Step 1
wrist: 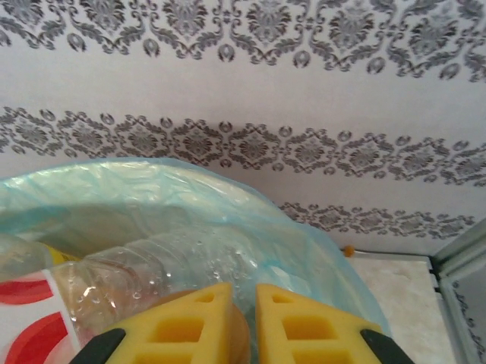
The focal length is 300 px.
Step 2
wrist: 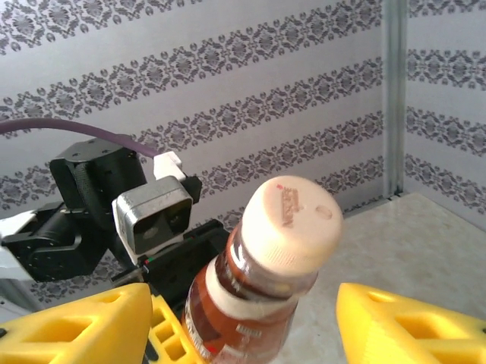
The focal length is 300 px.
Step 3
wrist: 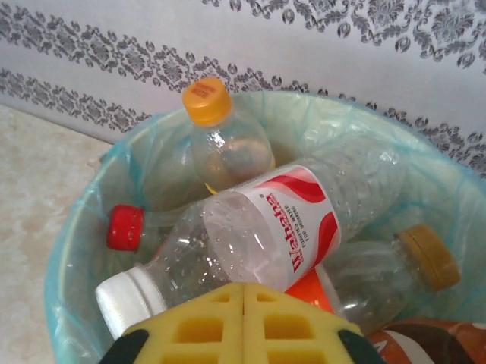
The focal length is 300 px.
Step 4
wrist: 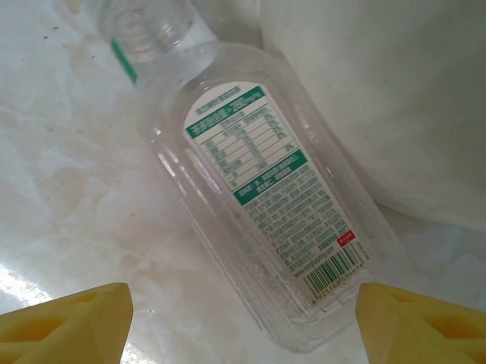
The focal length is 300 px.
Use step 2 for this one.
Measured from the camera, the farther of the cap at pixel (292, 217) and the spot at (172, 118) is the spot at (172, 118).
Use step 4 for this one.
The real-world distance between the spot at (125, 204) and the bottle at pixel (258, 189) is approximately 3.4 in.
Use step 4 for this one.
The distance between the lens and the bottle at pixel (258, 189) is 3.7 in.
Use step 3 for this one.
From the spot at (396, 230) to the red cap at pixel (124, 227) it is 8.7 in.
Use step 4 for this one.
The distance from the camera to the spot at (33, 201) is 5.9 in.
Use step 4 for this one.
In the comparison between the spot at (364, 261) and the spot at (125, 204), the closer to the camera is the spot at (364, 261).
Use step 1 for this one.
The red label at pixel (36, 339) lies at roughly 4.5 in from the camera.
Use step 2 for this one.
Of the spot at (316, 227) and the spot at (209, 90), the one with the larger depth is the spot at (209, 90).
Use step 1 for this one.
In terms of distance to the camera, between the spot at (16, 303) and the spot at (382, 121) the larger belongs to the spot at (382, 121).
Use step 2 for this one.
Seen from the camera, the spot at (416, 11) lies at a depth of 24.8 in.
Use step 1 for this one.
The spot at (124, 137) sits 12.4 in from the camera.
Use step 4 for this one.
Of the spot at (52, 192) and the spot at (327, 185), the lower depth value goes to the spot at (327, 185).
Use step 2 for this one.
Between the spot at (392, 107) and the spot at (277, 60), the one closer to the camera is the spot at (277, 60).
